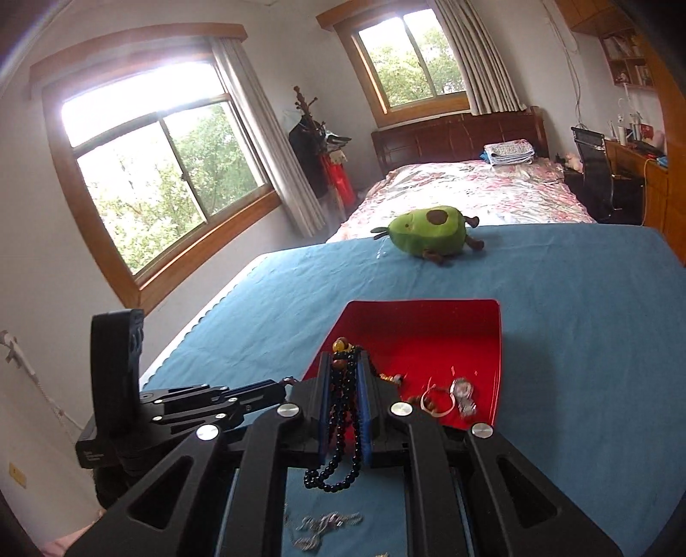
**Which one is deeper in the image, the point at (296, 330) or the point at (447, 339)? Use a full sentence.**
Between the point at (296, 330) and the point at (447, 339), the one that lies farther from the camera is the point at (296, 330).

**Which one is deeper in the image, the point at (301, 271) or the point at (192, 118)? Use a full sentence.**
Between the point at (301, 271) and the point at (192, 118), the one that lies farther from the camera is the point at (192, 118).

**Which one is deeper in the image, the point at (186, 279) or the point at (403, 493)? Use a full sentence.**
Between the point at (186, 279) and the point at (403, 493), the one that lies farther from the camera is the point at (186, 279).

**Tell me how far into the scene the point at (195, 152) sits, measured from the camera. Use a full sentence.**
As far as I can tell, the point at (195, 152) is 59.1 in from the camera.

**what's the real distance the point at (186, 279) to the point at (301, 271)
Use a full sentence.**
The point at (301, 271) lies at a distance from the point at (186, 279) of about 41.4 in.

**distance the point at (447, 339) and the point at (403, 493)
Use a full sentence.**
A string stretched from the point at (447, 339) to the point at (403, 493) would measure 9.6 in.

